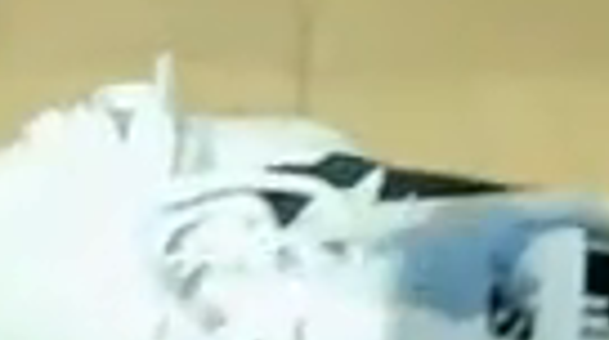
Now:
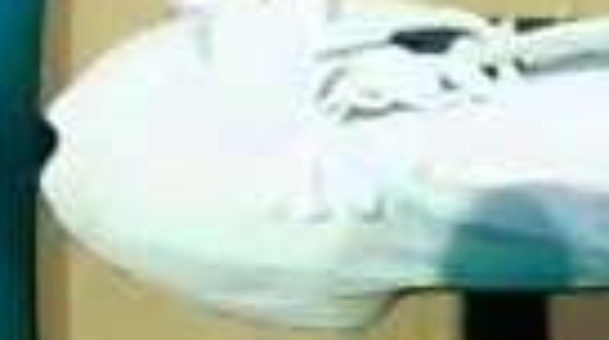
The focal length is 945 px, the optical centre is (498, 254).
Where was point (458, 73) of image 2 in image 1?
[302, 247]
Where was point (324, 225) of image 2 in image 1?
out of view
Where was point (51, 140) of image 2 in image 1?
out of view
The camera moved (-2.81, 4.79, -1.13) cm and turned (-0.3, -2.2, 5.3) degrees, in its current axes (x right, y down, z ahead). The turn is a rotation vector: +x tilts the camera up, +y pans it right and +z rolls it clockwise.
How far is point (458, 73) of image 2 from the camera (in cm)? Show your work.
Match in image 1: (302, 247)
Lens distortion: small
Without the rotation = (302, 247) rotated by (0.3, 2.2, -5.3) degrees = (339, 258)
Shift in y = 258 − 73 = 185 px
Pixels from centre = 258 − 254 = 4 px
Depth = (focal length × move down − pixels from centre × move ahead) ÷ shift = (945 × 4.79 − 4 × (-1.13)) ÷ 185 = (4526.55 − (-4.52)) ÷ 185 = 4531.07 ÷ 185 = 24.5 cm
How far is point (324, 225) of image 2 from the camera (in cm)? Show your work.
Match in image 1: out of view, so can't triangulate
Depth ≈ 25.0 cm
